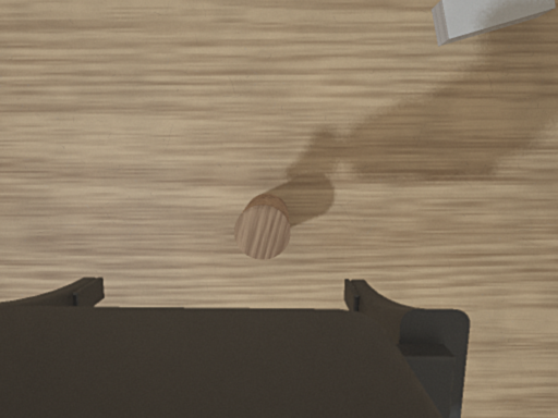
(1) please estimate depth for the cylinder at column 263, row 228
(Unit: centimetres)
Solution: 20.8
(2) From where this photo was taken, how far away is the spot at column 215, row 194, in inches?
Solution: 10.7
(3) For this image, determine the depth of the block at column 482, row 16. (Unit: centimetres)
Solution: 23.1
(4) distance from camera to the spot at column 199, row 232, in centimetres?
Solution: 27.7
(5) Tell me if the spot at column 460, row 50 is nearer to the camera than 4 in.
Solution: no
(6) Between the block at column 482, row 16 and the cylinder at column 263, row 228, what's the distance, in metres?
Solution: 0.223
